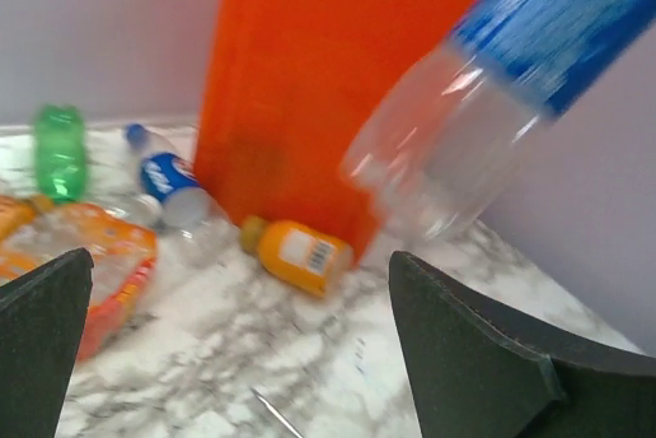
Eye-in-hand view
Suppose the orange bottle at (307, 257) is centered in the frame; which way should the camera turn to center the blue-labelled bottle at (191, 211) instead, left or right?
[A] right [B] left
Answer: B
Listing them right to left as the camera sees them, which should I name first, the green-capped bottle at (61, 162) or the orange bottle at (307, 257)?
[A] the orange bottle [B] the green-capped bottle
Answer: A
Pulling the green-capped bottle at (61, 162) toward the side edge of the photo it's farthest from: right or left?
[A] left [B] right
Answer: B
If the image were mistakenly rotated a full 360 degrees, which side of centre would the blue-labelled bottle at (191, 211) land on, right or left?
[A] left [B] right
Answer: A
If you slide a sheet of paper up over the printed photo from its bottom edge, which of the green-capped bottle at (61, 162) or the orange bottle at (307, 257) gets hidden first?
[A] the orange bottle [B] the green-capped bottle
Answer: A
